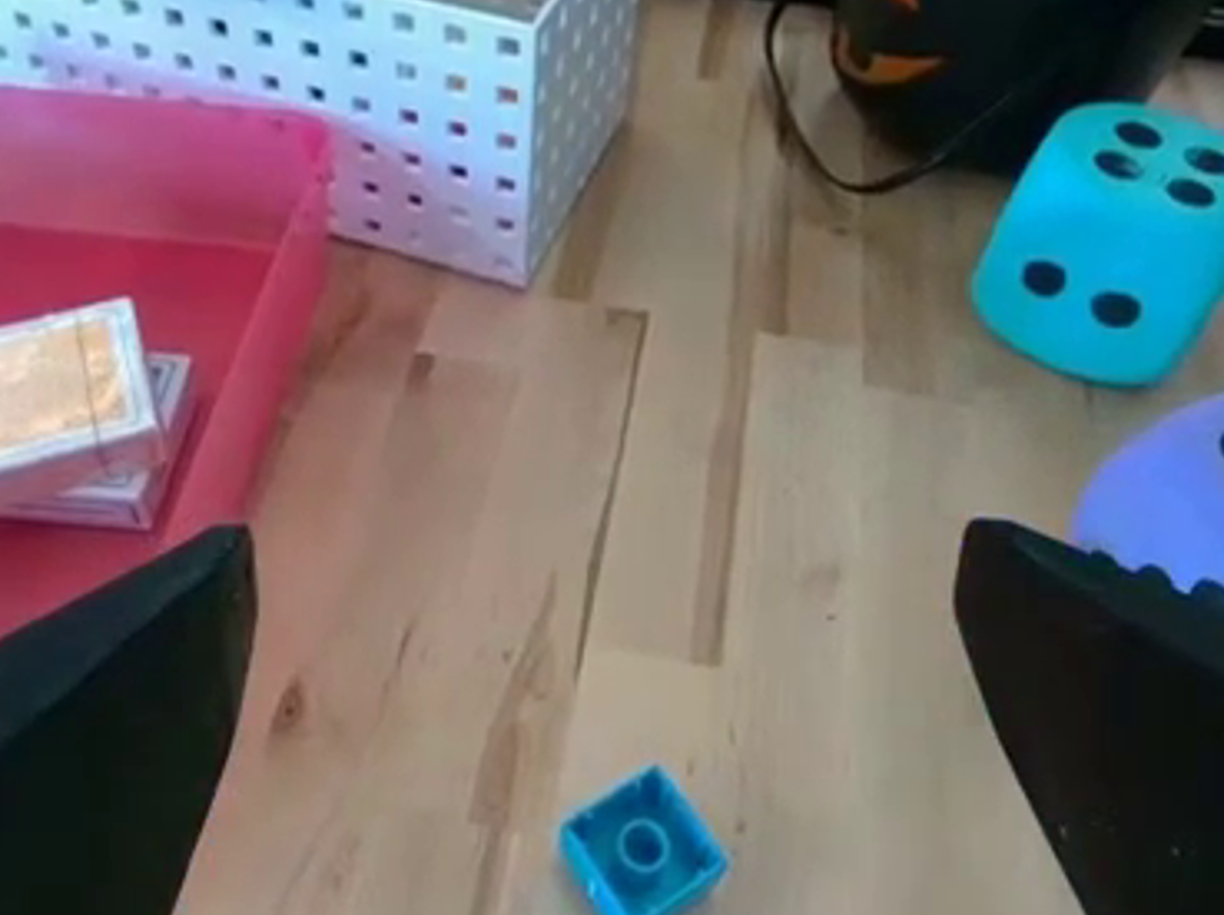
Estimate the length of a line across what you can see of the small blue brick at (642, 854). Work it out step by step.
Actual size ~ 3.6 cm
Edge pixels: (584, 892), (698, 819)
Size in the image = sqrt((698 - 584)**2 + (892 - 819)**2) = 135 px
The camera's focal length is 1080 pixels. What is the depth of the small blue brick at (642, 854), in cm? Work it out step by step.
Depth = focal length * actual size / size in the image = 1080 * 3.6 / 135 = 28.8 cm
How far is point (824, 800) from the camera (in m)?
0.31
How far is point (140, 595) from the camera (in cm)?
8.7
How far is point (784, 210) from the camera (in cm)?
49.5
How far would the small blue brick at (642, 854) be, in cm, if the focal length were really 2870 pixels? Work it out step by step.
Depth = focal length * actual size / size in the image = 2870 * 3.6 / 135 = 76.5 cm
